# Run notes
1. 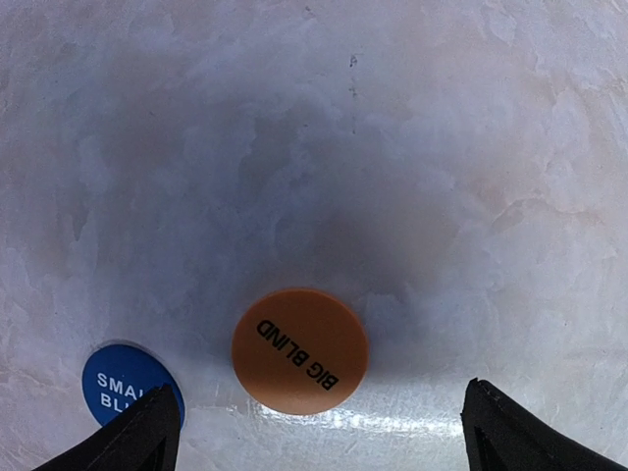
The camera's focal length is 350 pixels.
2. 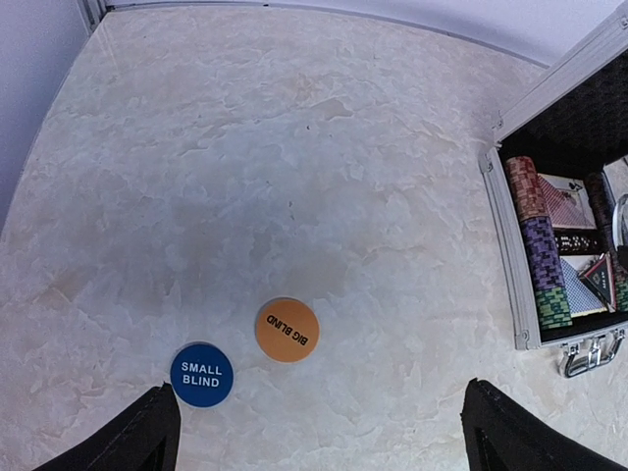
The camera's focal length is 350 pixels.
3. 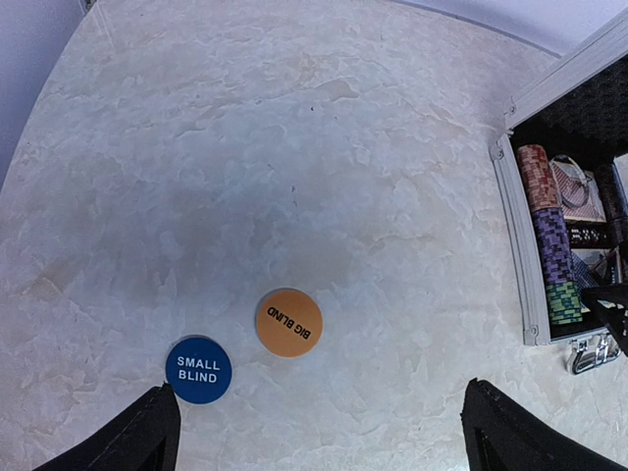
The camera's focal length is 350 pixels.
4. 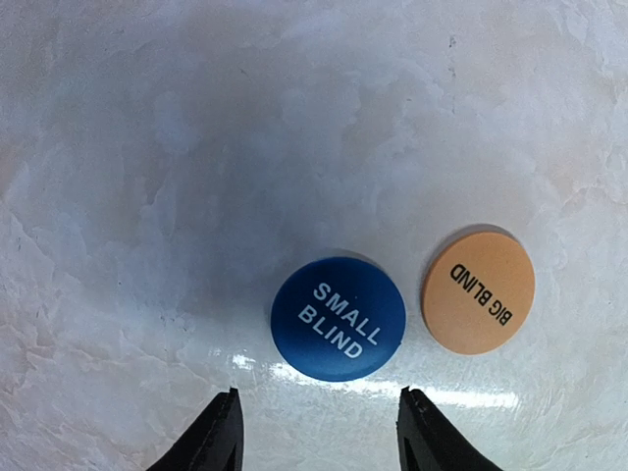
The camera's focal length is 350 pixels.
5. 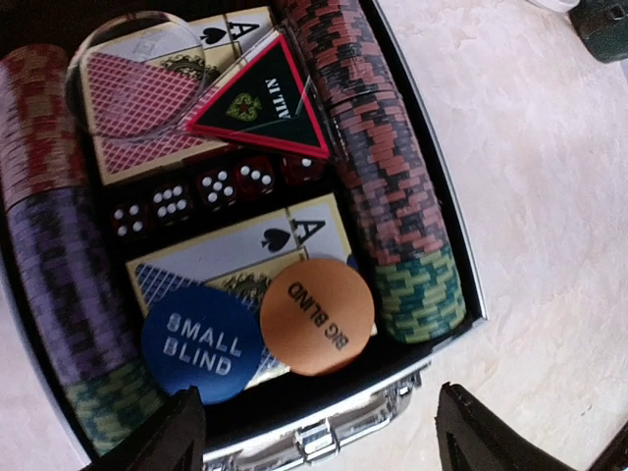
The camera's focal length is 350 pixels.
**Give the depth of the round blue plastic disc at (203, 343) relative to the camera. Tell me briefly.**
Maybe 4.9 in.

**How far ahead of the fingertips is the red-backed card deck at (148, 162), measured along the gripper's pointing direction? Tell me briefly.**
Estimated 2.5 in.

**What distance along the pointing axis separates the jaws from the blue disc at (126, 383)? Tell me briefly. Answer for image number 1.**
0.7 in ahead.

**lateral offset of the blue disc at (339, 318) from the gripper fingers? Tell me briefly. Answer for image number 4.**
Roughly 0.3 in right.

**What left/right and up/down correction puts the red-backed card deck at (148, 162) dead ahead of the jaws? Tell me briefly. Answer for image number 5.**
Approximately 2.7 in left and 2.3 in up.

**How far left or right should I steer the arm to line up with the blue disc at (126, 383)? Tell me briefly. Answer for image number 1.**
Around 3.0 in left.

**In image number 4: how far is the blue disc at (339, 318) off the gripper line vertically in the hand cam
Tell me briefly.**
Should be 0.3 in up.

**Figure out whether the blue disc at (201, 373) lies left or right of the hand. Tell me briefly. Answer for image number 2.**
For the blue disc at (201, 373), it's left.

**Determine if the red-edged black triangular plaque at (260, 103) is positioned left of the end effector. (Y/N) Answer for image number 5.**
Y

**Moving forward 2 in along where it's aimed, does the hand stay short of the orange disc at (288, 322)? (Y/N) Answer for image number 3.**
Y

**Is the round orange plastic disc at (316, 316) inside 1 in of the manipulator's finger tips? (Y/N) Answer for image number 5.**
N

